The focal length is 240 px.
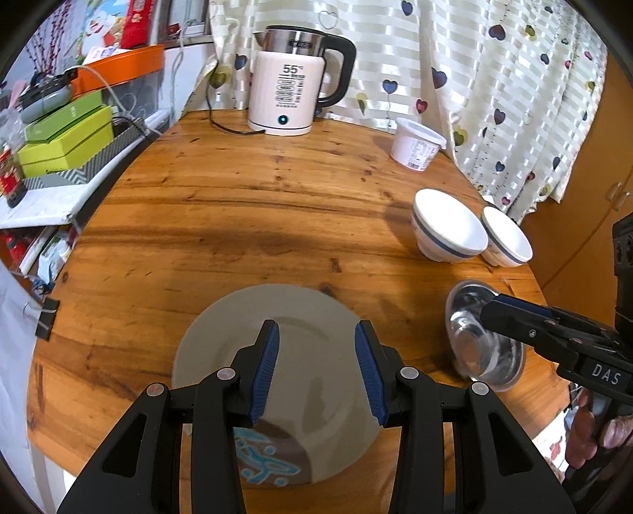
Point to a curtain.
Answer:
(495, 79)

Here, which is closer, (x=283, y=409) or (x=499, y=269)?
(x=283, y=409)

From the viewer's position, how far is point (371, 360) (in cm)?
8.6

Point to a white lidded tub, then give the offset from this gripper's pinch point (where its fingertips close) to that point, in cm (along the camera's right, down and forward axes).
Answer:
(417, 144), offset (20.7, -27.5, 28.1)

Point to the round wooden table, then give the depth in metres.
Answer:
(237, 206), 0.289 metres

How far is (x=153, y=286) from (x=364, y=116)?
0.675 metres

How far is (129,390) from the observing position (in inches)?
5.41

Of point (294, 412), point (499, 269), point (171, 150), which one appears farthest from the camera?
point (171, 150)

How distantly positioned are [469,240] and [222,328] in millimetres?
308

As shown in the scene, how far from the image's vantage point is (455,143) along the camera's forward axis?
0.656 metres

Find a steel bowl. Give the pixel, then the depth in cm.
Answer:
(475, 348), 22.3 cm

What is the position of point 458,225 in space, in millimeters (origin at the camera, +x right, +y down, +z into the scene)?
(202, -55, 295)

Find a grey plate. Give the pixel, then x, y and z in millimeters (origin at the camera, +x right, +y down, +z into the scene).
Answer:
(317,312), at (2, 38, 188)

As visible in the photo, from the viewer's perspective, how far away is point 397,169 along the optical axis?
45.0cm

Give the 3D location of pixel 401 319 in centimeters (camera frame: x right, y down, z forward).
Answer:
(8.9, 5.6, 23.3)

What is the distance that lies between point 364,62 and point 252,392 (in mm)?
740

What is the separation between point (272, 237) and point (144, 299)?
15.4 centimetres

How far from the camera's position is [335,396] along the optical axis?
155mm

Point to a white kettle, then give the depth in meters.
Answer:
(289, 87), 0.368 meters

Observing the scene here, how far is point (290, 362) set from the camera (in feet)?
0.547

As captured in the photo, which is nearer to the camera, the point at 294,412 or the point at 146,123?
the point at 294,412

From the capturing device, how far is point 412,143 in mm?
417

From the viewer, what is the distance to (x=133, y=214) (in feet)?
0.817
